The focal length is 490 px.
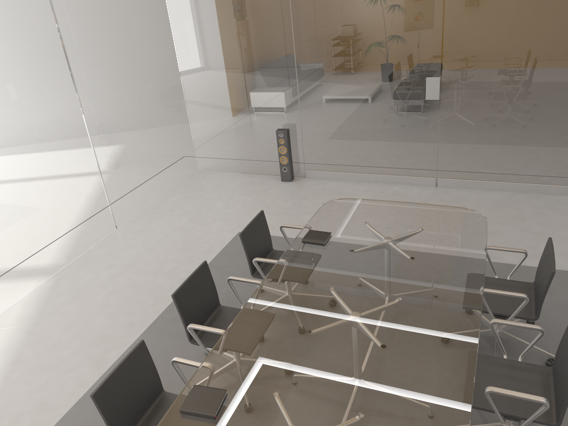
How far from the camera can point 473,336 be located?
2.63 m

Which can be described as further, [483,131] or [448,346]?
[483,131]

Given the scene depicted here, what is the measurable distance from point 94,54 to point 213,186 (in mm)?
2244

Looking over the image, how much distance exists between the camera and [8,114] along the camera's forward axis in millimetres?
4430

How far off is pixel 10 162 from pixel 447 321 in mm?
3983

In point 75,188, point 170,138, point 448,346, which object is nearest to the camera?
point 448,346

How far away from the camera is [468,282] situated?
3.06 meters

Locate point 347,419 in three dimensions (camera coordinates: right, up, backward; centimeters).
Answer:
(29, -94, -224)

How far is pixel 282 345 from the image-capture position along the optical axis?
272 centimetres

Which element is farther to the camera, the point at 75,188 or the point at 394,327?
the point at 75,188

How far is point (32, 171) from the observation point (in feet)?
15.5

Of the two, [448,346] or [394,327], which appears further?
[394,327]

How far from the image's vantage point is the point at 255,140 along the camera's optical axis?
6.73 meters

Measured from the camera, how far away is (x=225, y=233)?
5483 mm

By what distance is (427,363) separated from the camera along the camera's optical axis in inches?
98.3

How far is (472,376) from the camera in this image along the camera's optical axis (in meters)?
2.39

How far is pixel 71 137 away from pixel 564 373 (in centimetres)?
476

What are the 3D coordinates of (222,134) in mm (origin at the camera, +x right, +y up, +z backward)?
(-859, 1100, -6891)

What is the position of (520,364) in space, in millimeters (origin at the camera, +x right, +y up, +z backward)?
(1348, -866, -2809)

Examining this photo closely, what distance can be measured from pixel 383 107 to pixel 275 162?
1694mm

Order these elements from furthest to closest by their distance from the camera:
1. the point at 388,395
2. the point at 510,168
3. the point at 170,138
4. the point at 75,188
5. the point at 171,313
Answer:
the point at 170,138
the point at 510,168
the point at 75,188
the point at 171,313
the point at 388,395

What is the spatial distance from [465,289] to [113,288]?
3.25 meters

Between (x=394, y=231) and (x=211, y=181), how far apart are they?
147 inches
